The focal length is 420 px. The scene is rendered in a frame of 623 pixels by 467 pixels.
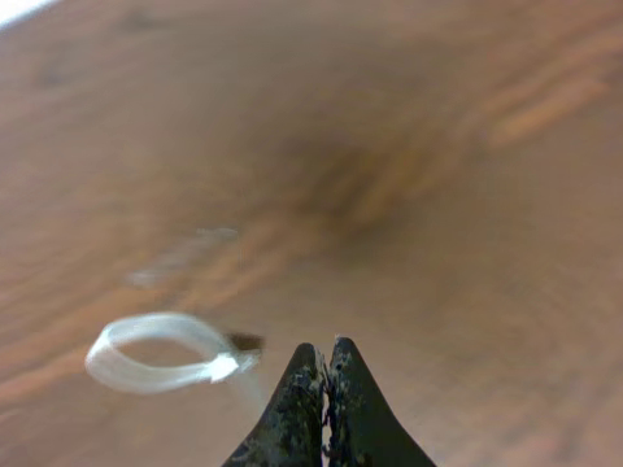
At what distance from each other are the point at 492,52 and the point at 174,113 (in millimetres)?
255

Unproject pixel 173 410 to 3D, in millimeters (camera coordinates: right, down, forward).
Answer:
(-88, 113, 270)

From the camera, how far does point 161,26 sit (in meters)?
0.38

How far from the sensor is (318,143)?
0.32 meters

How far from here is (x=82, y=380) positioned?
0.932 ft

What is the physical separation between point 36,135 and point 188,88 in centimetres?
13.6

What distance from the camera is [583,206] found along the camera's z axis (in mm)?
272

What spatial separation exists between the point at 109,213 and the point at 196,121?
0.322 feet

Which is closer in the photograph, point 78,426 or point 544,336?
point 544,336

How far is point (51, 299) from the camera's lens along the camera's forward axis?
1.006 feet

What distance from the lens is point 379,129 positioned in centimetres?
31.2

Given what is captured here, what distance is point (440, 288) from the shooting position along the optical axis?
27.0cm

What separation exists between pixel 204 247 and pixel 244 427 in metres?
0.12

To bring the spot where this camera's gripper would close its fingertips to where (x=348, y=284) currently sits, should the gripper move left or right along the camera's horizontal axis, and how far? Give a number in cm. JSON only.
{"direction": "right", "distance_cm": 2.4}

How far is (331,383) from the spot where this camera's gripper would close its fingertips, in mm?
20

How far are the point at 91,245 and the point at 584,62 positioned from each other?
1.281 ft

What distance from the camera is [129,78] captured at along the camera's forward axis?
362 mm

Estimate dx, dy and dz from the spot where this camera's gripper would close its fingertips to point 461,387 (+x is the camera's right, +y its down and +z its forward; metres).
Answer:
(0.089, 0.057, 0.155)

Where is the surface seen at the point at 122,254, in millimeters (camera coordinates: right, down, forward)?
(-138, 16, 309)

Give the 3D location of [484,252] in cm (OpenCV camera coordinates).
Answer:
(11.3, 1.2, 27.3)

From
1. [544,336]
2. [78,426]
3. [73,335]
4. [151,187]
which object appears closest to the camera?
[544,336]

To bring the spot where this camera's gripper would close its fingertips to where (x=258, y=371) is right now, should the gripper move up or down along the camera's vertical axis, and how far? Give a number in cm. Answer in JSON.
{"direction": "down", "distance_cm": 5.4}

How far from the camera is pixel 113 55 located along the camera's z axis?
1.223 feet

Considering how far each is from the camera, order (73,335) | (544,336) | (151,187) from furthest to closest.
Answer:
(151,187)
(73,335)
(544,336)

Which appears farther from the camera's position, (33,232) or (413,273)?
(33,232)

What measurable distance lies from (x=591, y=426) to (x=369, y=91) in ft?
0.86
